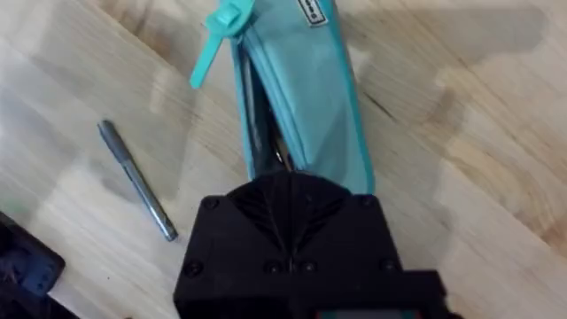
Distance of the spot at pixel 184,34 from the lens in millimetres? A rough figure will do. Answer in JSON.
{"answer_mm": 288}

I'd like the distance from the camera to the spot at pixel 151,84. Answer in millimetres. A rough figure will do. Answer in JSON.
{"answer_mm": 308}

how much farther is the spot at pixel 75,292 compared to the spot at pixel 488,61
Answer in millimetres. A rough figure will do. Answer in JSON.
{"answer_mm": 162}

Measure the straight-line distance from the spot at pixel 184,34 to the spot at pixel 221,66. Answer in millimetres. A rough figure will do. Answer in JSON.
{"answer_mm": 42}

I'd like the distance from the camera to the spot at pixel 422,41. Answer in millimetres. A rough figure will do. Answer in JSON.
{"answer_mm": 255}

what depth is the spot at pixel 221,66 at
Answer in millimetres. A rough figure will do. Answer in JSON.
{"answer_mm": 290}

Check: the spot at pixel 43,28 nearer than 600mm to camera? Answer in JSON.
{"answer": true}

